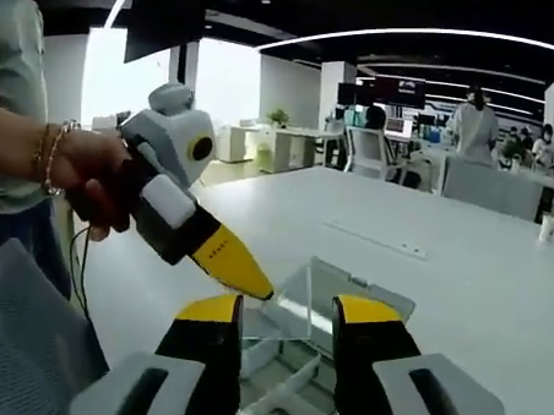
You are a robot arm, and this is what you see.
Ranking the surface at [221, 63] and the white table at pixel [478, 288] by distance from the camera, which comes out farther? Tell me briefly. The surface at [221, 63] sits farther back.
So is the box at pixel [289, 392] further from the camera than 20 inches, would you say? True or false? false
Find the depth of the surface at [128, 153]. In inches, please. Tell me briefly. 6.5 inches from the camera.
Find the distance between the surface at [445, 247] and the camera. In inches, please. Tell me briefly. 21.6 inches.
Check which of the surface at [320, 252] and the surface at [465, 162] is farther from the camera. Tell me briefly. The surface at [465, 162].
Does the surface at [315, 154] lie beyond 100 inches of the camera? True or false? true
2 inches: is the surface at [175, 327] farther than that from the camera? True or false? true
